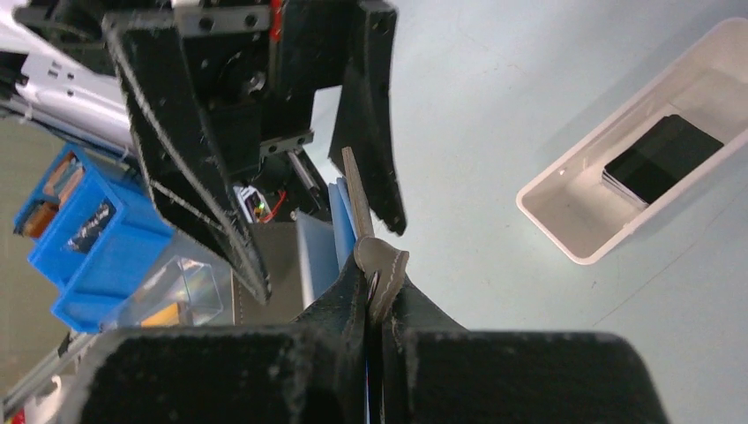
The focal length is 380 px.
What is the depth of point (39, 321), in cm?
123.1
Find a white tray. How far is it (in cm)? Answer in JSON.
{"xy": [585, 216], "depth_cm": 41.1}
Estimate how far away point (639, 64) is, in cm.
44.0
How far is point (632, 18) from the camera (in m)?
0.459
